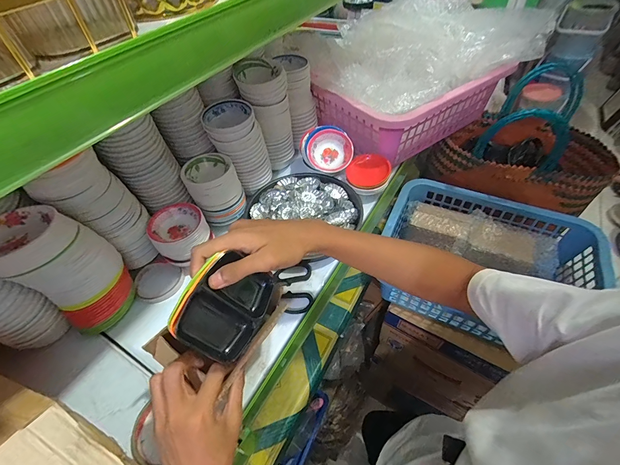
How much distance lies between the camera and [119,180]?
458 mm

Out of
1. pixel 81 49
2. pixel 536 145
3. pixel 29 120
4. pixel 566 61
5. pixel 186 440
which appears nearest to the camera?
pixel 29 120

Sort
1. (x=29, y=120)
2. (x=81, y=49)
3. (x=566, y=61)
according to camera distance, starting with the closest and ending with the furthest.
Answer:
(x=29, y=120), (x=81, y=49), (x=566, y=61)

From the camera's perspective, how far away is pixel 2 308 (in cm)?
38.1

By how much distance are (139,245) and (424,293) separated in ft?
1.45

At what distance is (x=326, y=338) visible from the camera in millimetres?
571

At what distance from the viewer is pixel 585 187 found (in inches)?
24.23

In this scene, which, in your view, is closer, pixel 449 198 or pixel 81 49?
pixel 81 49

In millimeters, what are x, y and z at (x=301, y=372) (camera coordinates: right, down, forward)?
(-16, 249, 538)

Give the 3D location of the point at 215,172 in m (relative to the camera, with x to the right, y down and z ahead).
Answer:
(-0.173, -0.110, 0.553)

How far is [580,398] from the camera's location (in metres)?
0.24

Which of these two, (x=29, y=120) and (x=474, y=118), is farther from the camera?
(x=474, y=118)

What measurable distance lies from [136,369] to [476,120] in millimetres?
912

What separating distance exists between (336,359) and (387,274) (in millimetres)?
479

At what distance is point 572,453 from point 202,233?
497 mm

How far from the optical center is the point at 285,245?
33.1 cm

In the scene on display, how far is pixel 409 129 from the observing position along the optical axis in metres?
0.60

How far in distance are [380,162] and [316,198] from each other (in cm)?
15.1

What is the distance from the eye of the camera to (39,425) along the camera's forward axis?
273 mm

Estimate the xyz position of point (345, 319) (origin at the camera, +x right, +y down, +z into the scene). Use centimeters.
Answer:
(7.2, 17.5, 60.6)

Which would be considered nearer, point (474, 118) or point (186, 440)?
point (186, 440)

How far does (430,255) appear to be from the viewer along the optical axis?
1.284 feet

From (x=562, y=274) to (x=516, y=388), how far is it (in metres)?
0.50
